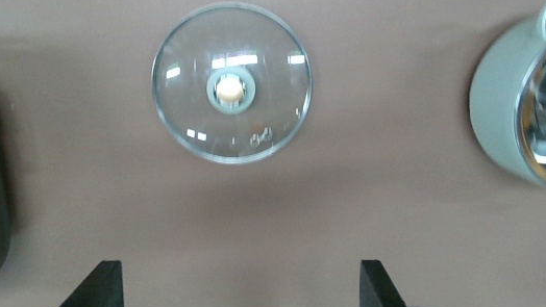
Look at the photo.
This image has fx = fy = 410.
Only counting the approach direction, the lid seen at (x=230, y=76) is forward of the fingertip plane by 41.7 cm.
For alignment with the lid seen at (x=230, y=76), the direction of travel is left.
